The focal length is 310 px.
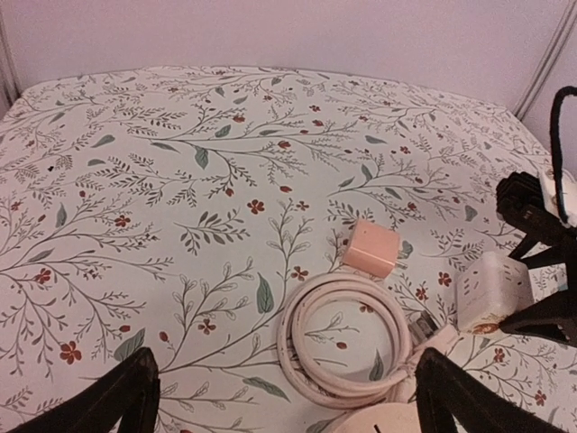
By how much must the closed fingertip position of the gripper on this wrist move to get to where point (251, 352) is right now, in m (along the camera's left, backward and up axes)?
(0.024, -0.111, -0.047)

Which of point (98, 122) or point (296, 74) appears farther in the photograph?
point (296, 74)

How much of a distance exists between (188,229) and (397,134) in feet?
1.06

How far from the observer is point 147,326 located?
0.20m

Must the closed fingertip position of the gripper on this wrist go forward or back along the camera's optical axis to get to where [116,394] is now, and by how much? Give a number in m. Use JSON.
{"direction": "back", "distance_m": 0.027}

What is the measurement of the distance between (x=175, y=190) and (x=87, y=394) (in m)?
0.25

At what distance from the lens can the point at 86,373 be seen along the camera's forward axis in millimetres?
167

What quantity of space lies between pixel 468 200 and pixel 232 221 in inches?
11.74

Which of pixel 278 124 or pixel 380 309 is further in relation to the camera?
pixel 278 124

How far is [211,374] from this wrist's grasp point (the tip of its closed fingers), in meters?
0.12

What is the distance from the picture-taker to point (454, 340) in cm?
22.7

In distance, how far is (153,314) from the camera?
8.20 inches

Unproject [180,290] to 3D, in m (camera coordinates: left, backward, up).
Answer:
(0.082, -0.225, -0.061)

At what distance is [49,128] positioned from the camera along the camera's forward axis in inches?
12.79

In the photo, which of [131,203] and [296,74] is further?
[296,74]

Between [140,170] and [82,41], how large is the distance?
31.6cm

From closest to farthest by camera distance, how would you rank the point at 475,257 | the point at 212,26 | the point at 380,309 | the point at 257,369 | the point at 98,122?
the point at 257,369
the point at 380,309
the point at 475,257
the point at 98,122
the point at 212,26

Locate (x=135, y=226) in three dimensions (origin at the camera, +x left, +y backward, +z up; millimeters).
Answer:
(135, -255, -13)

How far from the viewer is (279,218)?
28.7 centimetres

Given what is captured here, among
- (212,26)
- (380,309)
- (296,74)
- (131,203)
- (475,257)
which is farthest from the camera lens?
(296,74)

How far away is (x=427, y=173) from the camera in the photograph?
1.226ft

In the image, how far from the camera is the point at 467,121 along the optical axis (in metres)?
0.52

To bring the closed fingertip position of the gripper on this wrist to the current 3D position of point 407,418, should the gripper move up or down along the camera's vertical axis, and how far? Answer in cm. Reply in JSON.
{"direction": "down", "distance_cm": 8.0}

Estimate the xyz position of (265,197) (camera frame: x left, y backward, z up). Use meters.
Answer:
(0.020, -0.302, 0.015)

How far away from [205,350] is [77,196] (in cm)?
20.3

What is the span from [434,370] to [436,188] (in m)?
0.32

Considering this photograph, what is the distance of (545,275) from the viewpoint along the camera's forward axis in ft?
0.96
